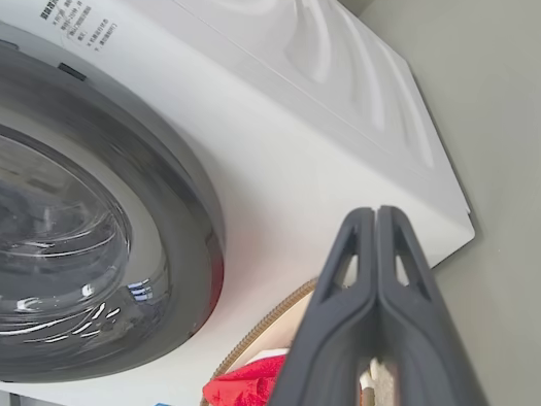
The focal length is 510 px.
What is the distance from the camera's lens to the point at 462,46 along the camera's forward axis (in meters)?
0.71

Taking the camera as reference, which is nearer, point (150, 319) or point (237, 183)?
point (237, 183)

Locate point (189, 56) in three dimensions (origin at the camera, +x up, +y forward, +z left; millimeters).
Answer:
(111, 385, 61)

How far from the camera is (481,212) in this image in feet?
1.83

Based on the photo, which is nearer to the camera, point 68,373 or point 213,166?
point 213,166

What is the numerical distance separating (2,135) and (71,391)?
0.42 meters

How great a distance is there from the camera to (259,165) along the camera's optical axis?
0.46 metres

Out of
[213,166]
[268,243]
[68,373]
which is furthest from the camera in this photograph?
[68,373]

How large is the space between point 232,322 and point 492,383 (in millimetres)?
298

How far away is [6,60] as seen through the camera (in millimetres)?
358

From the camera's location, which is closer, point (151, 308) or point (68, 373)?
point (151, 308)

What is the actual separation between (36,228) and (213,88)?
0.833 feet

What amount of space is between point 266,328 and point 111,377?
0.750ft

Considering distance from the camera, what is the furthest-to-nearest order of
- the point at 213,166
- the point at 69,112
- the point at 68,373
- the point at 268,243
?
the point at 68,373
the point at 268,243
the point at 213,166
the point at 69,112

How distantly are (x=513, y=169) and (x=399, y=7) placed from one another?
50.2cm

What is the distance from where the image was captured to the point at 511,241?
50.9cm

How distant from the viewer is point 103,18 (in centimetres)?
36.0

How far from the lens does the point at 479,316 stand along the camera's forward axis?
51.1 centimetres

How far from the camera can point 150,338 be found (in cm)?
59.5

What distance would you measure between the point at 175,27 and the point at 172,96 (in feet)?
0.17

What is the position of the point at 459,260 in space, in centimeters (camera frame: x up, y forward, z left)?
(-6.6, 56.3, -21.5)

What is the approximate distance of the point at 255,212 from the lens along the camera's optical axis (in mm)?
499

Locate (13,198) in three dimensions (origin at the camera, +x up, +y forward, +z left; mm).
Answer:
(7, 506, 230)
